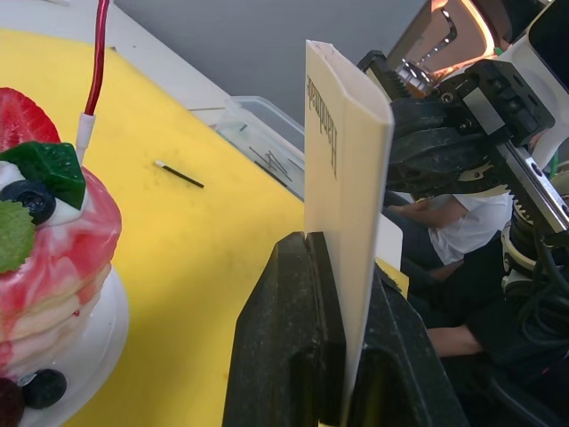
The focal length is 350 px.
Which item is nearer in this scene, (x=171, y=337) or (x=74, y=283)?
(x=74, y=283)

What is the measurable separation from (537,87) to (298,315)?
6.17 inches

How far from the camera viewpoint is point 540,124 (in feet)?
0.45

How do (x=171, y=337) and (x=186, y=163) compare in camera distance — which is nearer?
(x=171, y=337)

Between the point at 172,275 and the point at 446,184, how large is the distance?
167 millimetres

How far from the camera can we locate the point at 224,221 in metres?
0.31

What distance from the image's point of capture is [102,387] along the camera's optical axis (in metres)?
0.15

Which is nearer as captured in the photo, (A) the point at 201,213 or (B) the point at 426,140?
(B) the point at 426,140

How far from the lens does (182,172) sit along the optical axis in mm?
328

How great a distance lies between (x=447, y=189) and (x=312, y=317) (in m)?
0.12

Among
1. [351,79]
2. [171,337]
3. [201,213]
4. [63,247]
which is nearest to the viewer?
[351,79]

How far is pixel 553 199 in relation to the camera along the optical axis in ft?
0.45

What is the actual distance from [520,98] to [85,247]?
0.17 m

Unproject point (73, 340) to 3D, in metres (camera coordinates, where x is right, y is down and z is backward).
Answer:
(-0.087, 0.051, -0.142)

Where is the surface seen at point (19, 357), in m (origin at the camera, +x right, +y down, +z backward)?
(-0.089, 0.047, -0.116)

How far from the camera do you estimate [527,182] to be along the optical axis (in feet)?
0.46

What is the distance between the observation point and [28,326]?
110 millimetres

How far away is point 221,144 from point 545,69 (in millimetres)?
336

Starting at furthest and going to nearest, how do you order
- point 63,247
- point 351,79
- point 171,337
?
point 171,337, point 63,247, point 351,79

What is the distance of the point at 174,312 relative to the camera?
0.658ft

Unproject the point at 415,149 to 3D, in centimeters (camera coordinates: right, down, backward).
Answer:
(4.8, -2.4, -12.9)

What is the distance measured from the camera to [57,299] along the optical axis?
112 millimetres

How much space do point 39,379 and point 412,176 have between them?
0.516 feet
